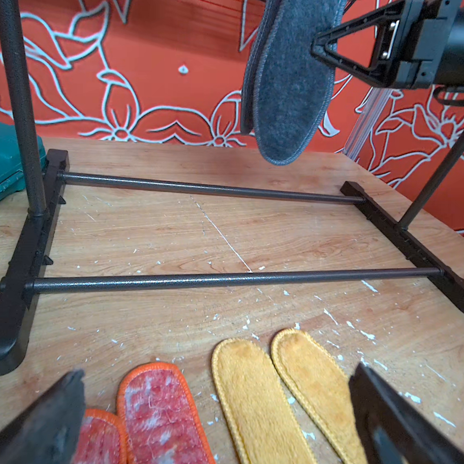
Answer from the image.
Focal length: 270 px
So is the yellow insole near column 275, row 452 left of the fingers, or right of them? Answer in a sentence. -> The side of the gripper that the yellow insole near column 275, row 452 is on is the right.
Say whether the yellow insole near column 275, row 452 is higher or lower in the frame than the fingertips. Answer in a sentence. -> In the frame, the yellow insole near column 275, row 452 appears lower than the fingertips.
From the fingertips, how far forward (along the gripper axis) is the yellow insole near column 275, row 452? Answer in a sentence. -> Ignoring sideways offset, the yellow insole near column 275, row 452 is ahead of the fingertips along the gripper's pointing direction by 0.049 m.
